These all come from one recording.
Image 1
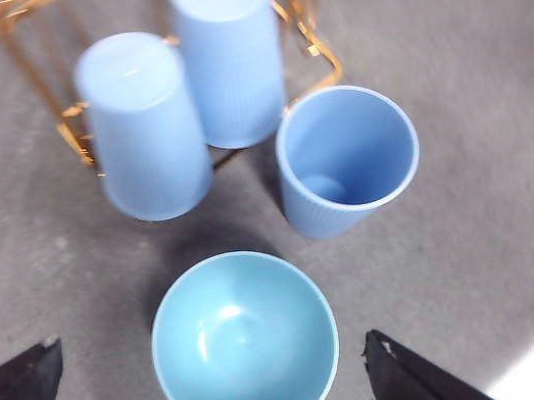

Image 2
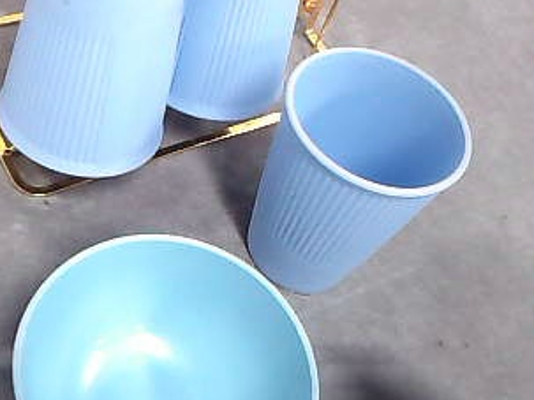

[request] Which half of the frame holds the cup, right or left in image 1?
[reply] left
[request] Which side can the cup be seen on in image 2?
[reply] right
